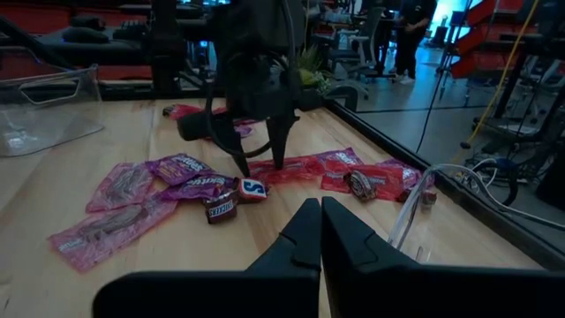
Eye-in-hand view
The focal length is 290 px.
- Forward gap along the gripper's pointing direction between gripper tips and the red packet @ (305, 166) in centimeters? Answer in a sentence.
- The along-axis distance from the fingertips to the red packet @ (305, 166) works out to 30.2 centimetres.
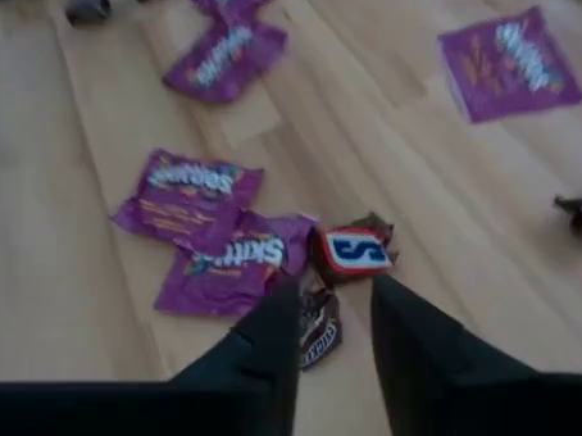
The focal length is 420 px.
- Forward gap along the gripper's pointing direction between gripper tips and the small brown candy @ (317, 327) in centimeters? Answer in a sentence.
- The along-axis distance from the fingertips to the small brown candy @ (317, 327) works out to 7.4 centimetres.
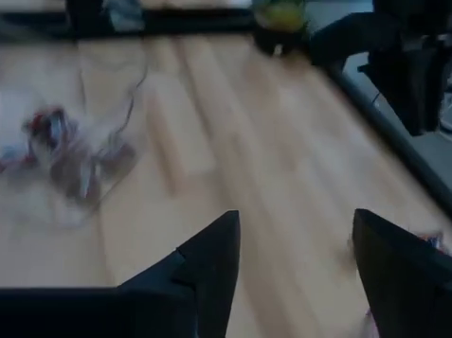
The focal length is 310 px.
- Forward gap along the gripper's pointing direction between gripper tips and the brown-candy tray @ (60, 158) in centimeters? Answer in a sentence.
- The along-axis distance from the fingertips to the brown-candy tray @ (60, 158) works out to 23.3 centimetres.
